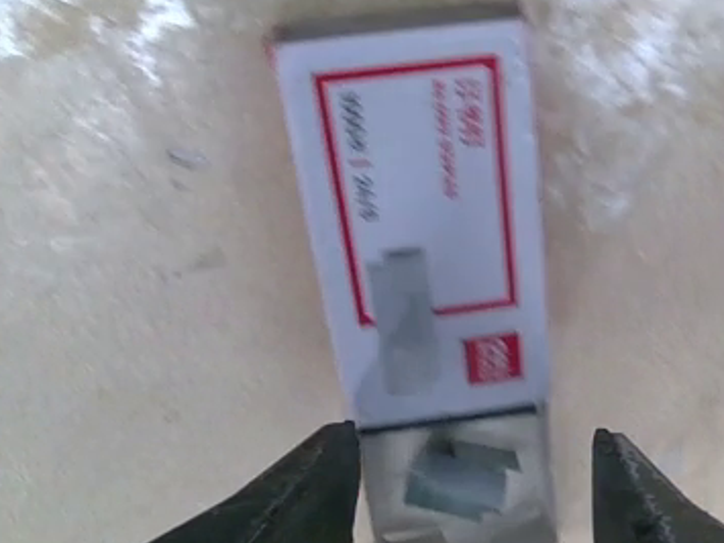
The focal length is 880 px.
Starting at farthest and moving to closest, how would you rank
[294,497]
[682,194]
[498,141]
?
[682,194]
[498,141]
[294,497]

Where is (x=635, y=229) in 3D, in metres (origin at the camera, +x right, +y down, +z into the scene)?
(0.050, -0.008, 0.156)

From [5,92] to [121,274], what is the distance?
3.4 cm

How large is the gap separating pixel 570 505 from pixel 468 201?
0.086 m

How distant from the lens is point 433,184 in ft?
0.443

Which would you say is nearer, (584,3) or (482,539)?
(584,3)

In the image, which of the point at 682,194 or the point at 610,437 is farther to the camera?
the point at 682,194

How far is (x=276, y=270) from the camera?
6.29 inches

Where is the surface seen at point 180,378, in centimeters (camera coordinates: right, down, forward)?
(-3.3, 2.0, 17.0)

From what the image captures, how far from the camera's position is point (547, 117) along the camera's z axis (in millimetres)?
146

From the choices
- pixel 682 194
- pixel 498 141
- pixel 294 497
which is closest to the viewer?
pixel 294 497

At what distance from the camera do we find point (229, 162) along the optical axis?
150mm

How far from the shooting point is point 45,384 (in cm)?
17.1

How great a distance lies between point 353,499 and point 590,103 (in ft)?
0.248

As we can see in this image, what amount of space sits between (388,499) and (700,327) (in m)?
0.069

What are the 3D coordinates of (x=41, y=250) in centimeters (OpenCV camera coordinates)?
(-5.2, -0.3, 15.8)

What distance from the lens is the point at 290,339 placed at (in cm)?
16.7

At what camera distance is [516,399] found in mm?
154

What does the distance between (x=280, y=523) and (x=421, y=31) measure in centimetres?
6.9

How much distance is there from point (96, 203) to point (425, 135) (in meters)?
0.058

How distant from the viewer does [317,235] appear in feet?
0.458

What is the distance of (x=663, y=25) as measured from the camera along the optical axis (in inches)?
5.45
